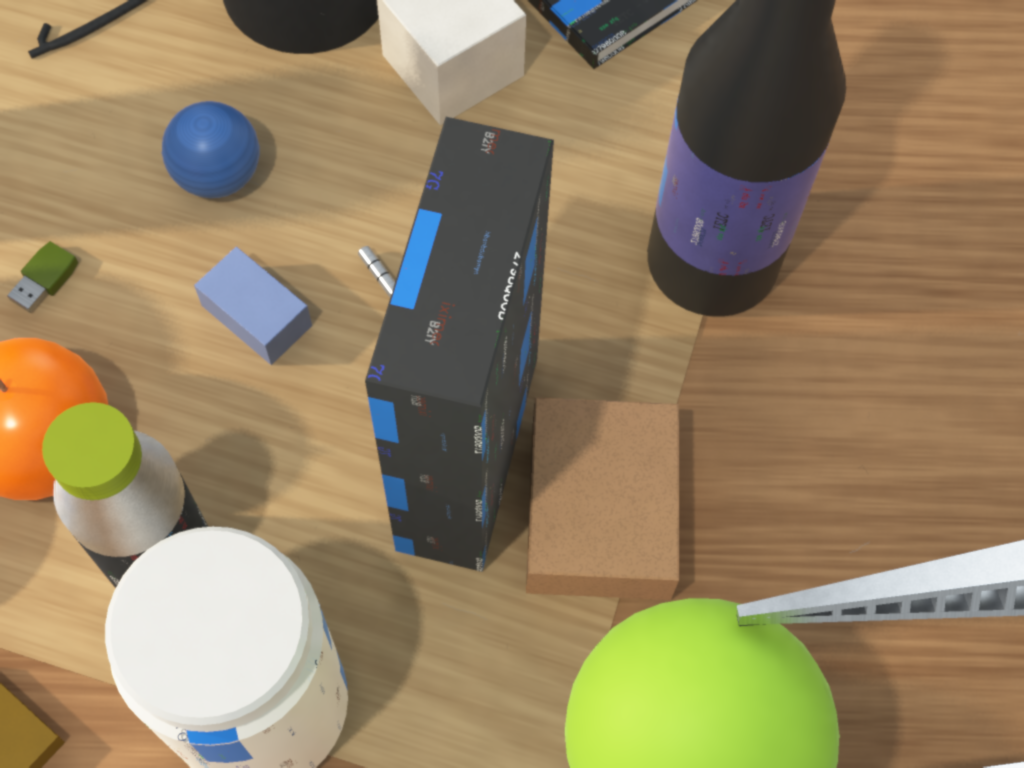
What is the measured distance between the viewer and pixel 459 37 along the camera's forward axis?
26.75 inches

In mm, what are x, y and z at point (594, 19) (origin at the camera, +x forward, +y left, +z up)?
(728, -39, 172)

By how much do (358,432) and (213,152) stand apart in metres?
0.137

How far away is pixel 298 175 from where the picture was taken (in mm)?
706

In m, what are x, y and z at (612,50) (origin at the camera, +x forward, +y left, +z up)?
(0.734, -0.048, 0.159)

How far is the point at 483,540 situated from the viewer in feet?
1.966

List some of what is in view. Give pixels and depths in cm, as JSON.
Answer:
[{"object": "ball", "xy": [210, 149], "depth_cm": 66.5}, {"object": "bottle", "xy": [115, 487], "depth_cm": 51.0}]

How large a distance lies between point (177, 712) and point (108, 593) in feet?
0.519

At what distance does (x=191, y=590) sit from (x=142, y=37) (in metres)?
0.340

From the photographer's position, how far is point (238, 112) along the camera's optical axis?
68.0 centimetres

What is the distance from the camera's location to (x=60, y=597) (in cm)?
62.6

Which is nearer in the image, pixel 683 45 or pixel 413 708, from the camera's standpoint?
pixel 413 708

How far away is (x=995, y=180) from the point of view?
712 mm

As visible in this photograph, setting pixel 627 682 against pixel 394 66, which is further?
pixel 394 66

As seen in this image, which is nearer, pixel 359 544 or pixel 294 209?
pixel 359 544

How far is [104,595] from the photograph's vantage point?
626 mm

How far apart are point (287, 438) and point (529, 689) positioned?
148 millimetres

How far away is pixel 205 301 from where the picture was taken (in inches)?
26.25
